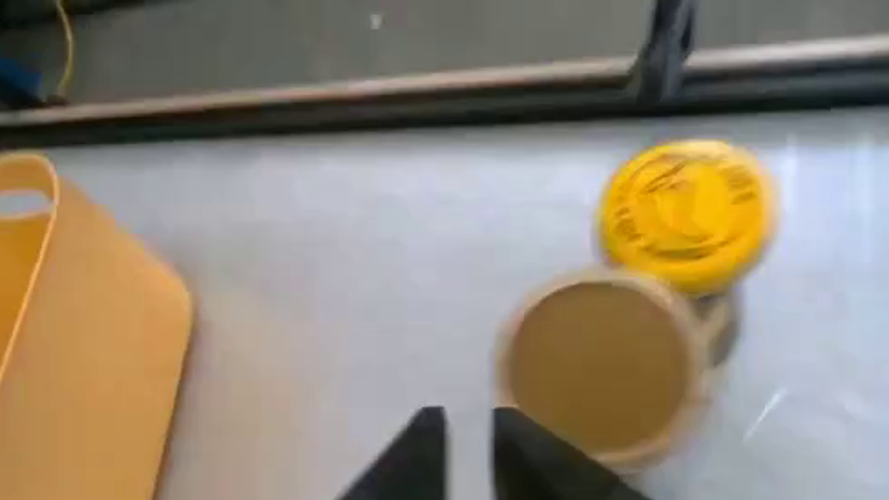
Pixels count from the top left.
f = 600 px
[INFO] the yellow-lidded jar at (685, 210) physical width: 2.0 in.
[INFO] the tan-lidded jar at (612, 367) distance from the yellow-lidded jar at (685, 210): 2.1 in.
